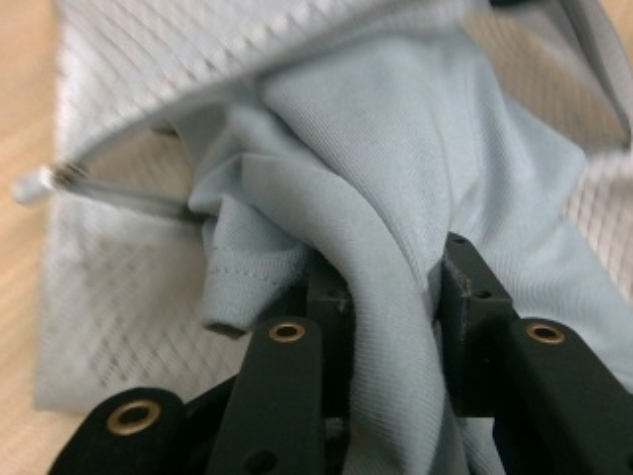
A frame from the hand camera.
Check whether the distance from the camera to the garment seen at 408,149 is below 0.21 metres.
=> yes
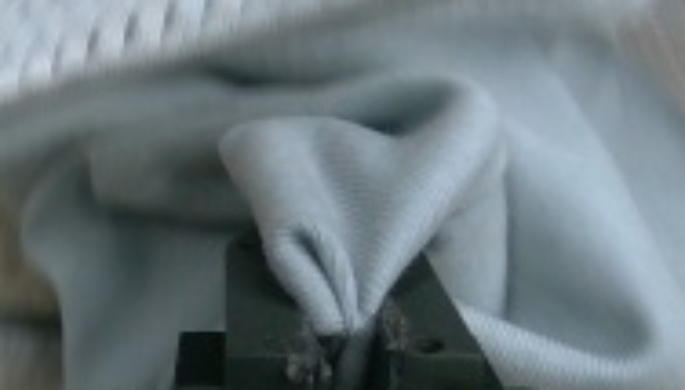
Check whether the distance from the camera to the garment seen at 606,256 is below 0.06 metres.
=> no
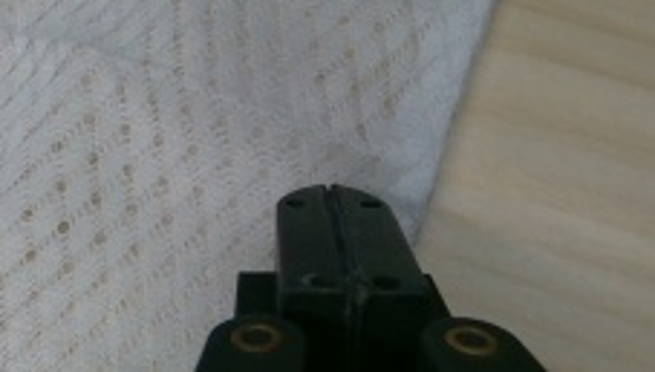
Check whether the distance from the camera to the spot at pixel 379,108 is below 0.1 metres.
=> no
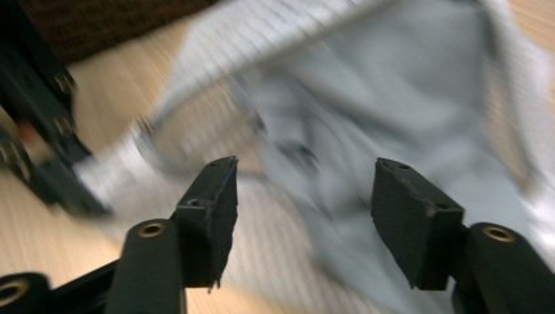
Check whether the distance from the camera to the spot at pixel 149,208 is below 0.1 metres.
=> no
